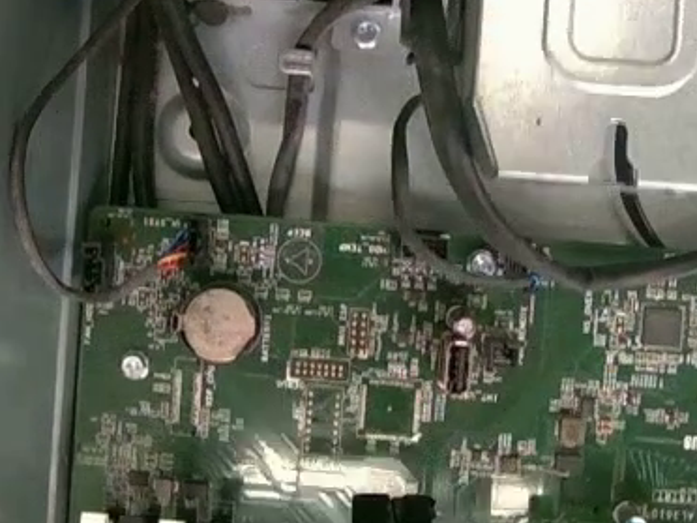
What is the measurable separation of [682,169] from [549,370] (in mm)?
95

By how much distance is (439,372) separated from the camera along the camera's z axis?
8.18 inches

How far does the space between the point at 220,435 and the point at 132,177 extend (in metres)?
0.080

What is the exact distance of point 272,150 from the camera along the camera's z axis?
22.3cm

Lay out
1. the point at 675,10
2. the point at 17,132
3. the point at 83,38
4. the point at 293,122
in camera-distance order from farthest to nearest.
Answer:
the point at 293,122
the point at 83,38
the point at 17,132
the point at 675,10

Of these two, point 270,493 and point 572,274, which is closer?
point 572,274

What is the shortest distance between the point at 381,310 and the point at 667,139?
0.332ft

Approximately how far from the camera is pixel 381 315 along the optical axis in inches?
8.20

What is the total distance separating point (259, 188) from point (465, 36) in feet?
0.345

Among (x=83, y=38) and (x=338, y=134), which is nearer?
(x=83, y=38)

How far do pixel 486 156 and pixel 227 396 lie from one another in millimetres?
115

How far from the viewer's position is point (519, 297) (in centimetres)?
20.8

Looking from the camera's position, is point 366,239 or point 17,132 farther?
point 366,239

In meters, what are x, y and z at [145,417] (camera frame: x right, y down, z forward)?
(-0.057, 0.044, 0.211)

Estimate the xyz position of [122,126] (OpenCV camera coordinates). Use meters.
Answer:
(-0.067, -0.040, 0.220)

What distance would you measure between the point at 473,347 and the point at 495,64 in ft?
0.329

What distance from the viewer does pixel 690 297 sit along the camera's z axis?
0.678 feet

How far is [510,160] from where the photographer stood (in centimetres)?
12.5

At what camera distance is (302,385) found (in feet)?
0.687

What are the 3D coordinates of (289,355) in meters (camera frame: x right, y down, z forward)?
(-0.016, 0.026, 0.209)

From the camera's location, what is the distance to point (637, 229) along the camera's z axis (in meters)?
0.211

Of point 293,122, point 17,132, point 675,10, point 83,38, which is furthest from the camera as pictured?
point 293,122

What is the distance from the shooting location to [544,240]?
0.219 metres
